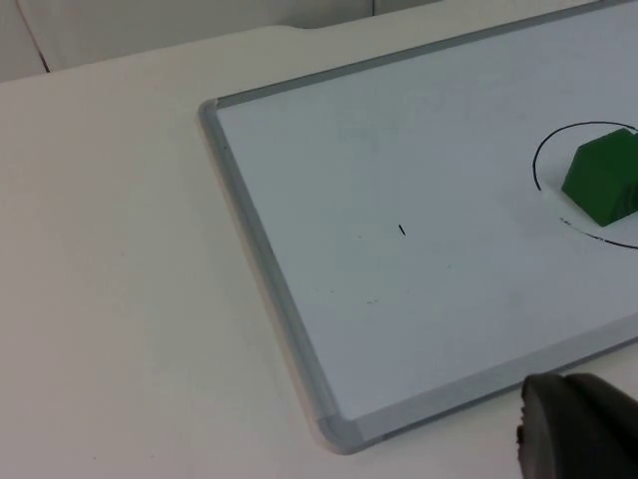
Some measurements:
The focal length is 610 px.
- Relative to the camera, is the green cube near (603, 180) farther off than pixel (103, 110)? Write 1 for yes and 0 for no.
= 0
- Relative to the camera, is pixel (598, 266) farther off than pixel (202, 432)? Write 1 for yes and 0 for no.
= 1
- Relative to the camera, is pixel (315, 200) farther off than pixel (71, 341)? Write 1 for yes and 0 for no.
= 1
- Relative to the camera, is pixel (579, 387) farther off than pixel (279, 323)? Write 1 for yes and 0 for no.
= 0
- I'm wondering how far pixel (279, 323) is from the green cube near (603, 180). (Unit: centimetres) Digits only.
= 27.4
- distance from pixel (71, 341) to pixel (315, 200) in centimetres? Digits only.
= 22.5
- Work out how far pixel (103, 110) is from pixel (598, 266). (Unit: centimetres) Digits only.
= 49.1
- In three-dimensional space, how far apart are pixel (202, 432) and pixel (579, 387) in centimetres? Digits only.
= 33.1
